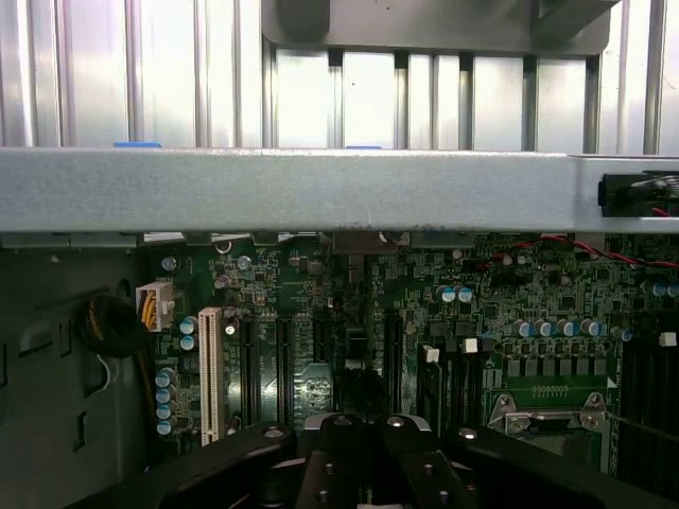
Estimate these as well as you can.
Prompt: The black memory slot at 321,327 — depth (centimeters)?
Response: 23 cm, roughly.

